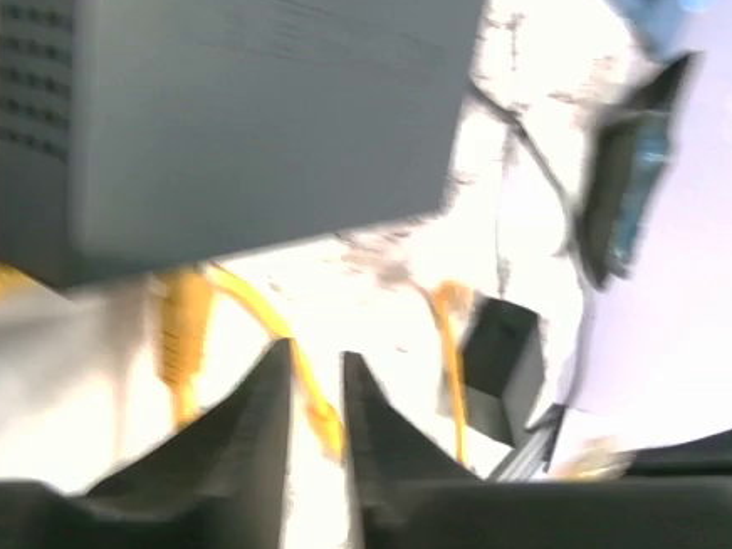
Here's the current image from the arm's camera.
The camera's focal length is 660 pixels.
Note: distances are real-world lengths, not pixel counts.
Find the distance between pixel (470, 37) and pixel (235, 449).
approx 169 millimetres

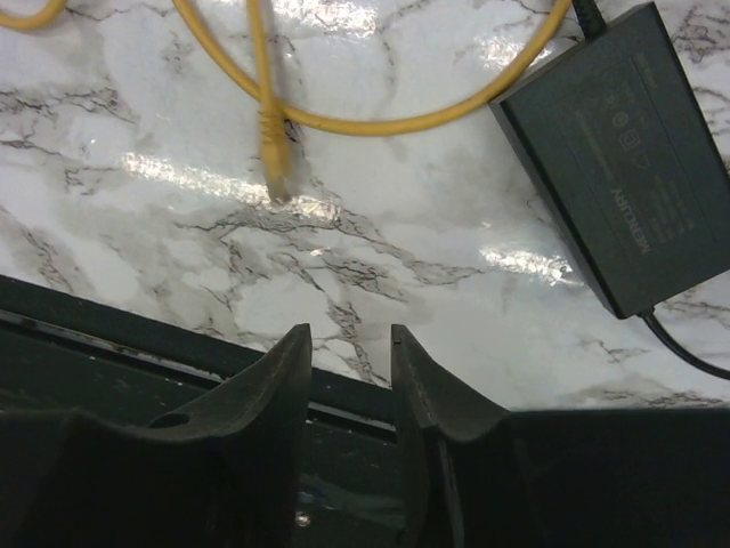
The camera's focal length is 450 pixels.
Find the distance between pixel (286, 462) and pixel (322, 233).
approx 137 millimetres

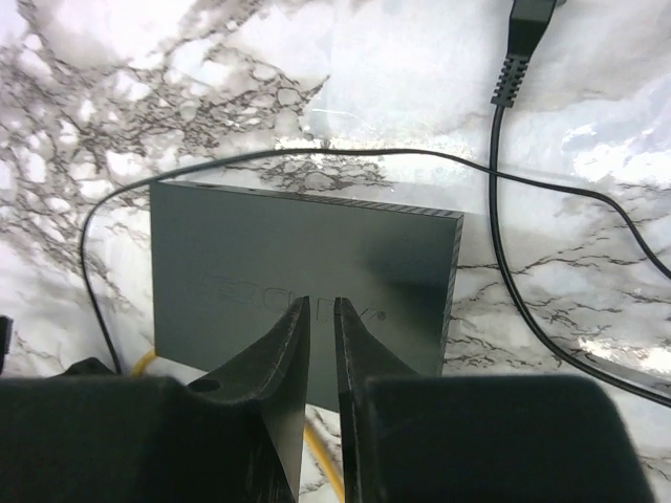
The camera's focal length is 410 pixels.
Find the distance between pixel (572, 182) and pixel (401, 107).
approx 77 millimetres

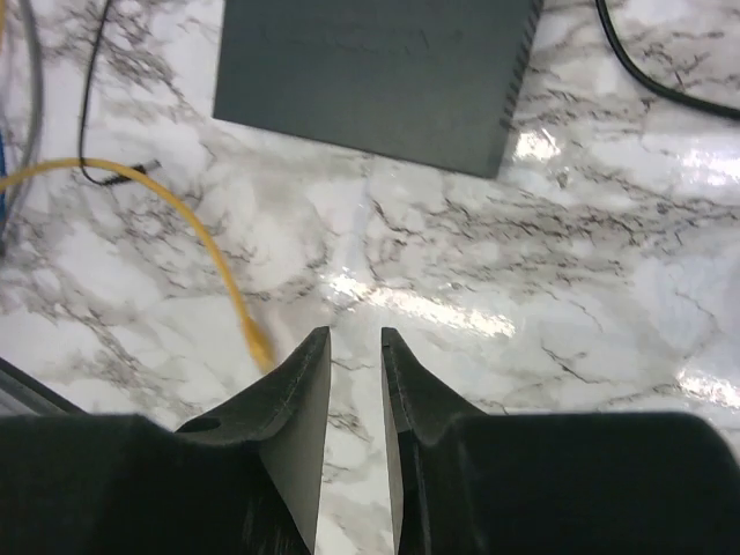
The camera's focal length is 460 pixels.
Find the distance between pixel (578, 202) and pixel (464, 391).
approx 109 millimetres

